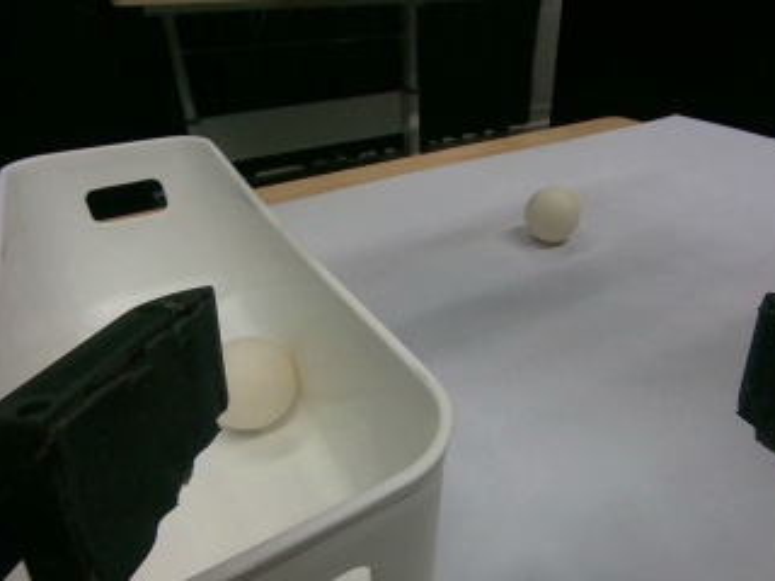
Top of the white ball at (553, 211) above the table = 3.8cm
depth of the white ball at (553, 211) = 37.3cm
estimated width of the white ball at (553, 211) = 3.6cm
